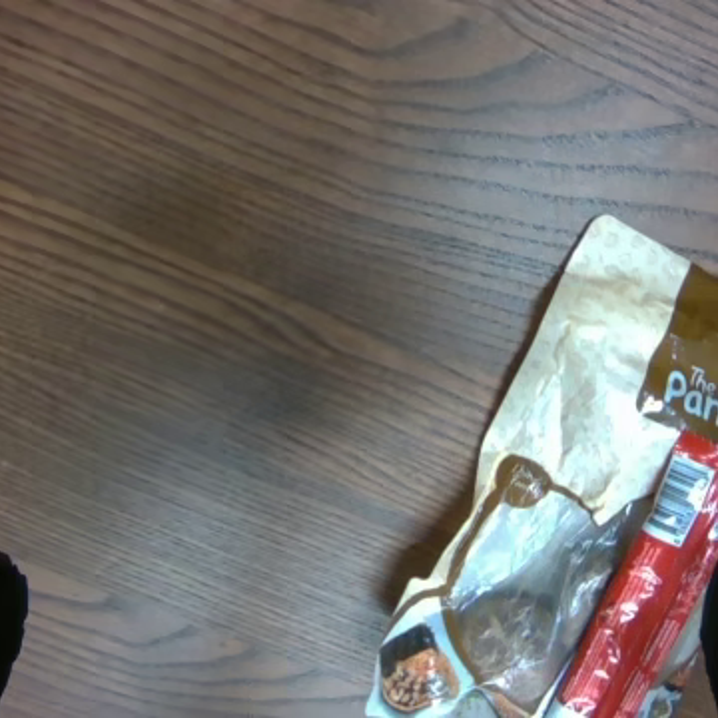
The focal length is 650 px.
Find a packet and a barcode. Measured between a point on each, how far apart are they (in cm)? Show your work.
Packet: at (667, 358), depth ~ 24.8 cm
Barcode: at (685, 481), depth ~ 24.8 cm
Gap across the image ~ 4.8 cm
Depth gap = 24.8 - 24.8 = 0.0 cm
Distance = sqrt(gap across the image**2 + depth gap**2) = sqrt(4.8**2 + 0.0**2) = 4.8 cm
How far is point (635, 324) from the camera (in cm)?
25.1
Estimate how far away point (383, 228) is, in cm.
25.5
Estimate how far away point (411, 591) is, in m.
0.274
